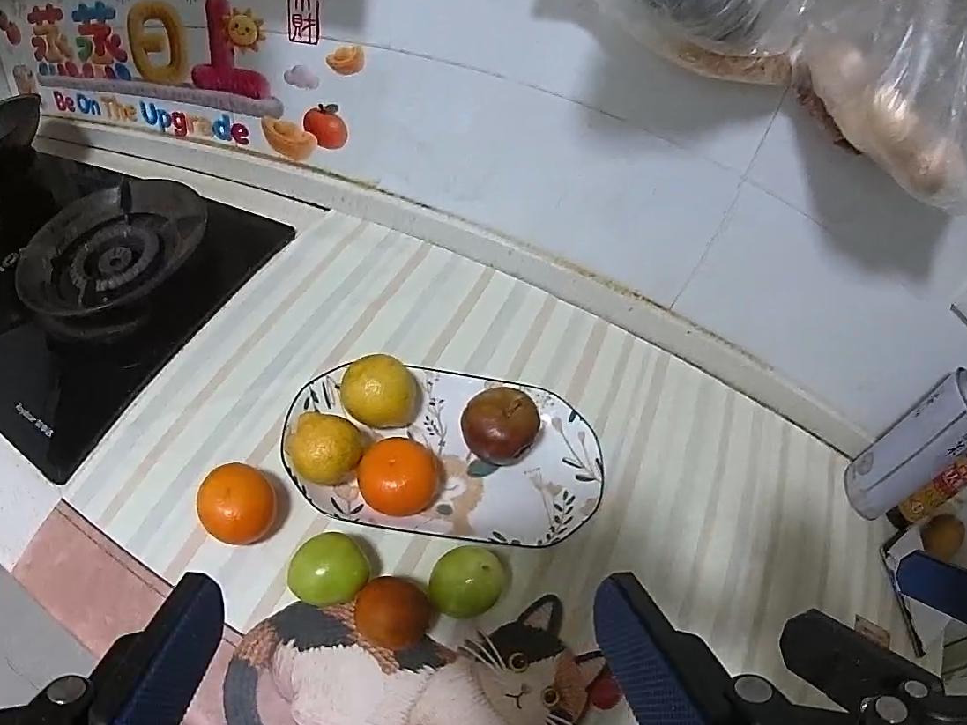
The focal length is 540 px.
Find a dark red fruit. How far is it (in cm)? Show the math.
Location: (391, 610)
Edges: (354, 601), (430, 624)
Size in pixels = √((430 − 354)² + (624 − 601)²) = 79 px
Real size ≈ 5.6 cm
Depth = focal length × real size / size in pixels = 540 × 5.6 / 79 = 38.3 cm
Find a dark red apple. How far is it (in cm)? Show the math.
Location: (500, 425)
Edges: (482, 460), (517, 389)
Size in pixels = √((517 − 482)² + (460 − 389)²) = 79 px
Real size ≈ 6.5 cm
Depth = focal length × real size / size in pixels = 540 × 6.5 / 79 = 44.4 cm
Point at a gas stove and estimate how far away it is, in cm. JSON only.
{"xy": [85, 324], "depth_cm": 52.1}
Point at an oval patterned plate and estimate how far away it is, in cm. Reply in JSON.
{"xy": [544, 509], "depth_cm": 45.4}
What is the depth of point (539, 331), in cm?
57.0
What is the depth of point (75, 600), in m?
0.384
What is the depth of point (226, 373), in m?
0.512
